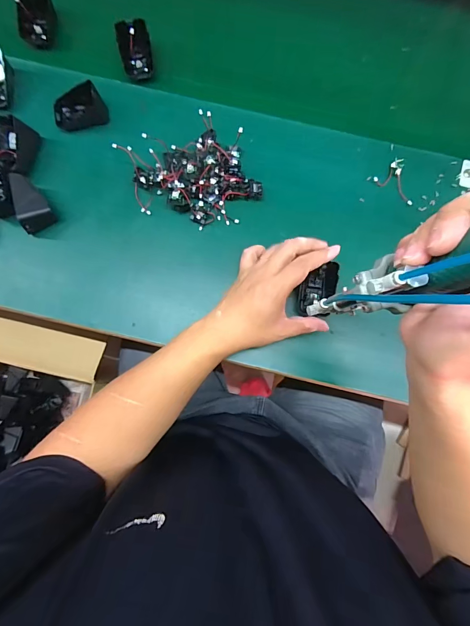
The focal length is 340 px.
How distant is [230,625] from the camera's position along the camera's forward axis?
0.669 feet

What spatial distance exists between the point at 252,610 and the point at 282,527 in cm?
7.8

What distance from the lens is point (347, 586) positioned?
23.6 cm

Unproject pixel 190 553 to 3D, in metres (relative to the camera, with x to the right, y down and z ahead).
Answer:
(-0.033, 0.179, 0.250)

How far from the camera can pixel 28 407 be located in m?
0.795

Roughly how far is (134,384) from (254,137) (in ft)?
1.199

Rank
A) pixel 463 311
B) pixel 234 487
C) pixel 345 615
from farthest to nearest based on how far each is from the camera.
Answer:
1. pixel 234 487
2. pixel 345 615
3. pixel 463 311

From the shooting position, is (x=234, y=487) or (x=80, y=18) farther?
(x=80, y=18)

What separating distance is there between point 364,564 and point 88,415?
0.291 metres

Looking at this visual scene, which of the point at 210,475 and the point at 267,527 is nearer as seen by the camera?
the point at 267,527

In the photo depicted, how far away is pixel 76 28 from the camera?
49.2 cm

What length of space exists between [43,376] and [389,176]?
830 millimetres

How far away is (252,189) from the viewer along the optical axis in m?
0.442

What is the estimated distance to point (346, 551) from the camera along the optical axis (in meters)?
0.272

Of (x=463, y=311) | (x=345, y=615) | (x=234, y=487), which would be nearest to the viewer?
(x=463, y=311)

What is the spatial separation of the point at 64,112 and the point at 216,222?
10.07 inches

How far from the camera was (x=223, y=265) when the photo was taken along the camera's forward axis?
0.451 meters

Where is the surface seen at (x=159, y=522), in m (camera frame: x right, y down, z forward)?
(-0.061, 0.170, 0.272)

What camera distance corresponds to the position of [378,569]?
268 millimetres

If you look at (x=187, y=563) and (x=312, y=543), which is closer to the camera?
(x=187, y=563)

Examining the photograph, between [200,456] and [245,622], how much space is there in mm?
189

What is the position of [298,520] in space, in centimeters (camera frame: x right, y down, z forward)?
(5.6, 18.3, 29.6)

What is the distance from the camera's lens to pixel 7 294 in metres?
0.453
